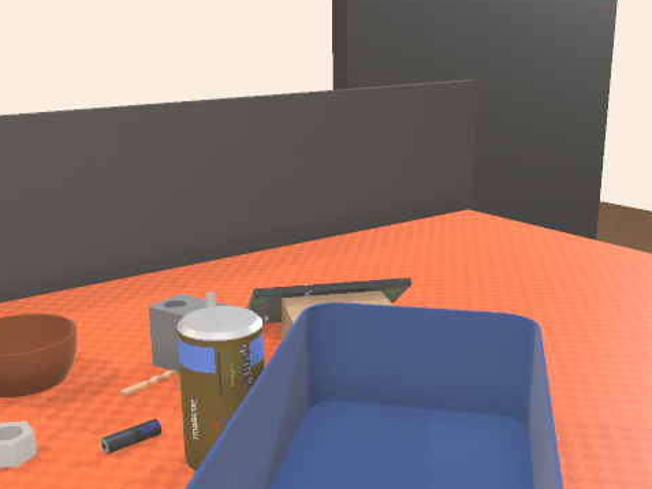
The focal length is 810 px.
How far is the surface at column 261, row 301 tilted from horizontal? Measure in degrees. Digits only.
35
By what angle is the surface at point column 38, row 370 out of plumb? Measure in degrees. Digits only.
11
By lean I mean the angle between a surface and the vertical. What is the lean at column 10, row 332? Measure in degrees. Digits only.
7
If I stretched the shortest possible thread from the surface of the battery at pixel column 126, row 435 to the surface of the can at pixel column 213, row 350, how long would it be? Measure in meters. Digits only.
0.04
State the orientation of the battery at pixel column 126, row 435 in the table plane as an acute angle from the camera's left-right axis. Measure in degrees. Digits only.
42
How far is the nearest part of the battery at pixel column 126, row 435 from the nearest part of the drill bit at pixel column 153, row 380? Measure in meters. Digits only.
0.08
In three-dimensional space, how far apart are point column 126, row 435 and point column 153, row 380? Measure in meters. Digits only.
0.12
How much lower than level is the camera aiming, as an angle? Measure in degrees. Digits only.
16
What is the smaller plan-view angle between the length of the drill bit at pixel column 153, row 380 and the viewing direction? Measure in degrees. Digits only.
40
